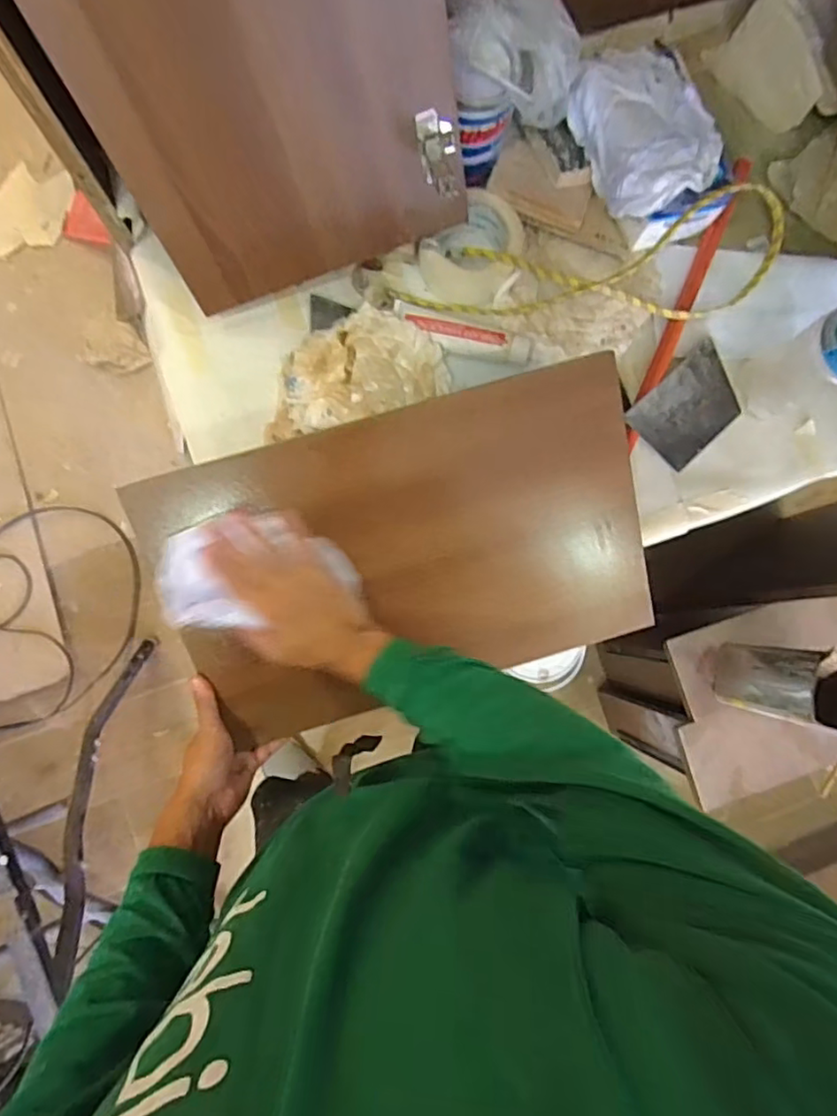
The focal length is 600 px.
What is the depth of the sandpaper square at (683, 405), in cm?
70.3
